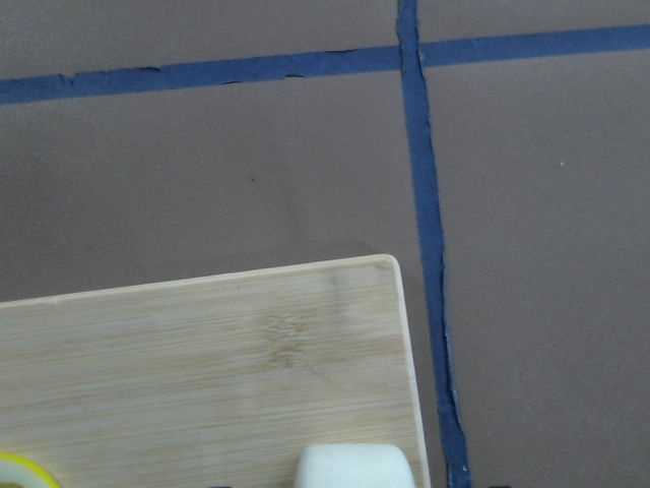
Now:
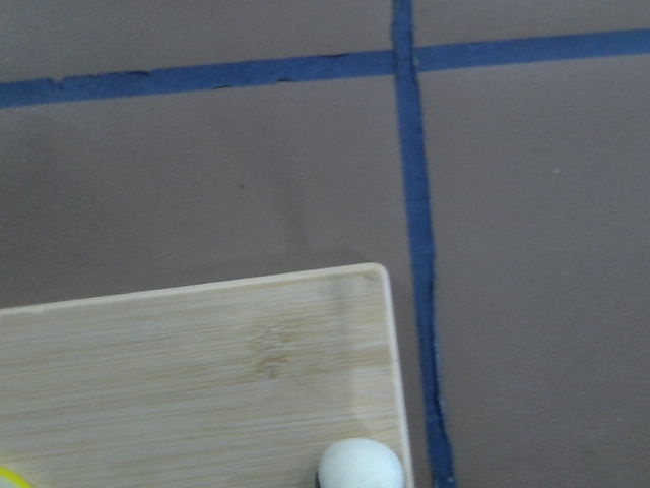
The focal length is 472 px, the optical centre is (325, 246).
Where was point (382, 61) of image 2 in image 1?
[389, 56]
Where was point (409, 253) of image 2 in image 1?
[419, 244]
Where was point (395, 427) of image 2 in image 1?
[410, 415]
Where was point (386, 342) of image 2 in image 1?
[399, 331]
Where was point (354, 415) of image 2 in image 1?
[369, 404]
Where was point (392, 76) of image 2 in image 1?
[398, 71]
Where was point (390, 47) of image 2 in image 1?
[396, 43]
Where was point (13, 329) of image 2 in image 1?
[26, 323]
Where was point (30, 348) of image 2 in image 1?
[44, 341]
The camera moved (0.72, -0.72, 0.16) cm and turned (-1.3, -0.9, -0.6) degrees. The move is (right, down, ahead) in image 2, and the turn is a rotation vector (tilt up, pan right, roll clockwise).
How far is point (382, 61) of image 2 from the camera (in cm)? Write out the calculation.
In image 1: (389, 56)
Lens distortion: small
Corrected for the turn = (389, 56) rotated by (1.3, 0.9, 0.6) degrees = (399, 44)
Shift in x = 399 - 382 = 17 px
Pixels from centre = 399 - 325 = 74 px
Depth = (focal length * move right - pixels from centre * move ahead) / shift = (472 * 0.72 - 74 * 0.16) / 17 = (339.84 - 11.84) / 17 = 328 / 17 = 19.3 cm
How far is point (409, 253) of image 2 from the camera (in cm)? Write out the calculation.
In image 1: (419, 244)
Lens distortion: small
Corrected for the turn = (419, 244) rotated by (1.3, 0.9, 0.6) degrees = (427, 234)
Shift in y = 234 - 253 = -19 px
Pixels from centre = 234 - 246 = -12 px
Depth = (focal length * move down - pixels from centre * move ahead) / shift = (472 * (-0.72) - (-12) * 0.16) / (-19) = (-339.84 - (-1.92)) / (-19) = -337.92 / (-19) = 17.8 cm
